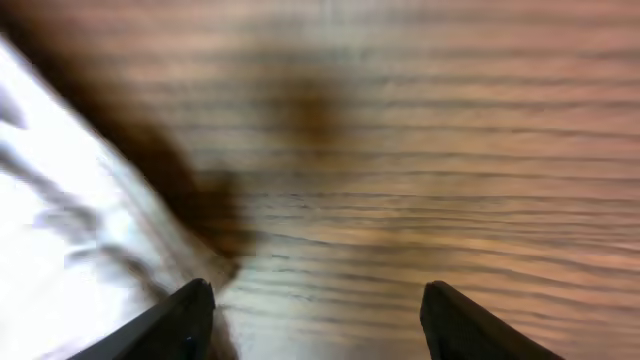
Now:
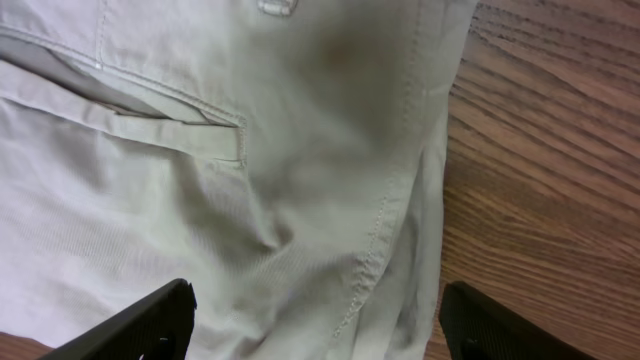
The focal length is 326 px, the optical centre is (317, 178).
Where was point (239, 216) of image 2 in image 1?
out of view
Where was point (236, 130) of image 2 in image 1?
out of view
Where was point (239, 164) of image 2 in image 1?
out of view
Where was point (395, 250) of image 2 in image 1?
out of view
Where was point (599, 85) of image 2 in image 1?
[337, 229]
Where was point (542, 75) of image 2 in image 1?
[276, 237]
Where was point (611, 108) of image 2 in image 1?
[361, 245]
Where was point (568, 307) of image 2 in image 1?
out of view
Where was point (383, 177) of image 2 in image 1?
out of view
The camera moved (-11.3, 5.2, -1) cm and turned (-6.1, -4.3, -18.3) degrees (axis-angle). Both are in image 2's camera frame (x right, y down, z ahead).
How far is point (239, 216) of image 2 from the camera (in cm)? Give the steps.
In image 1: out of view, so can't triangulate
Depth by eye ≈ 17.7 cm
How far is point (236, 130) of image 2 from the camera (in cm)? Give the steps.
In image 1: out of view, so can't triangulate
Depth by eye ≈ 16.2 cm
